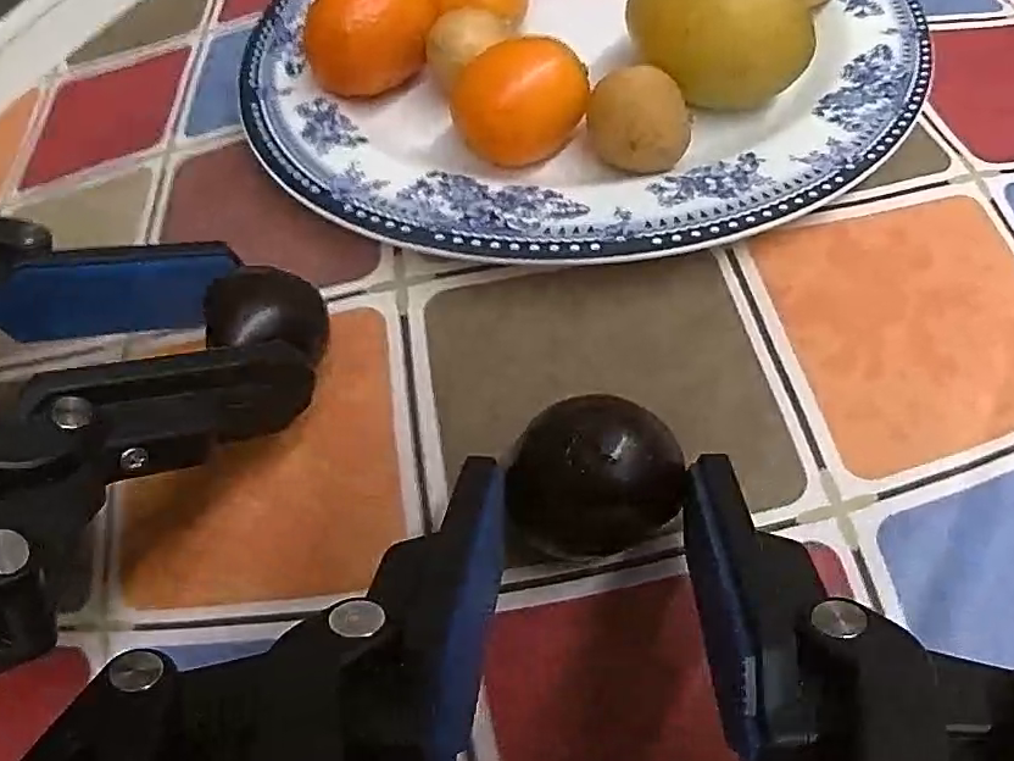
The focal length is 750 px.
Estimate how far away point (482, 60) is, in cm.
18.0
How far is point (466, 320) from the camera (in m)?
0.17
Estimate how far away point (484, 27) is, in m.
0.19
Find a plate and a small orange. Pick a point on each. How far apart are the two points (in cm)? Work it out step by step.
Plate: at (390, 171), depth ≈ 18.2 cm
Small orange: at (519, 99), depth ≈ 17.5 cm
Gap across the image ≈ 3.7 cm
Depth gap = 18.2 - 17.5 = 0.7 cm
Total distance = √(gap across the image² + depth gap²) = √(3.7² + 0.7²) = 3.8 cm
